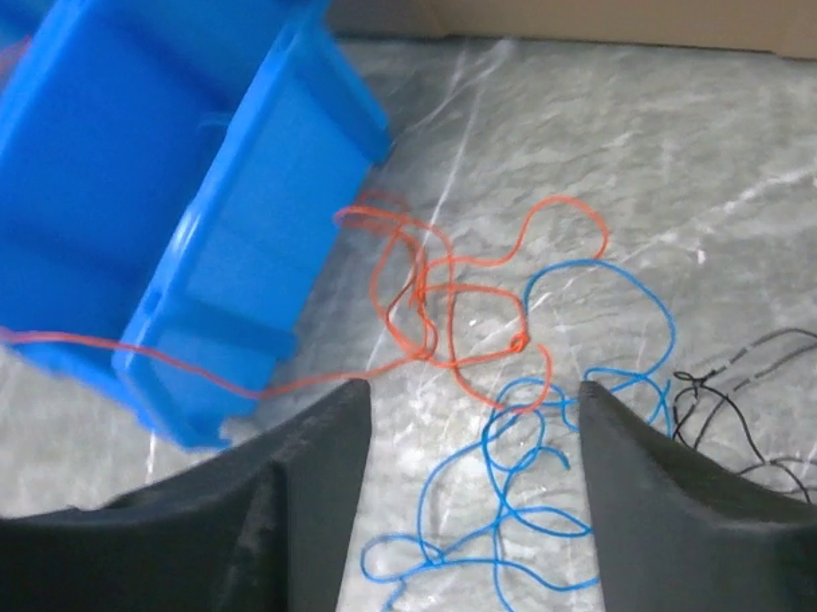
How far apart are the jaw tips and the blue plastic two-compartment bin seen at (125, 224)? (in cm) Roughly is fine.
33
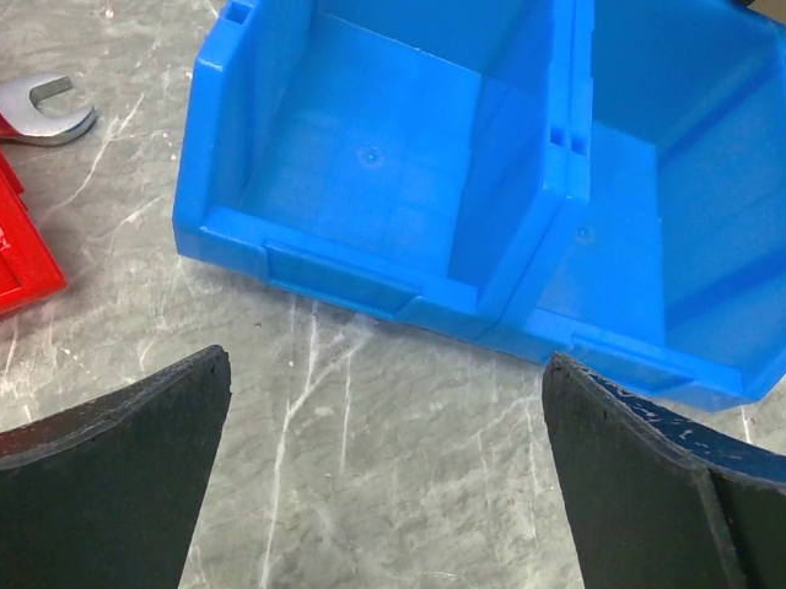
How far apart are the jaw tips and the wrench? (in cm) Roughly is fine.
26
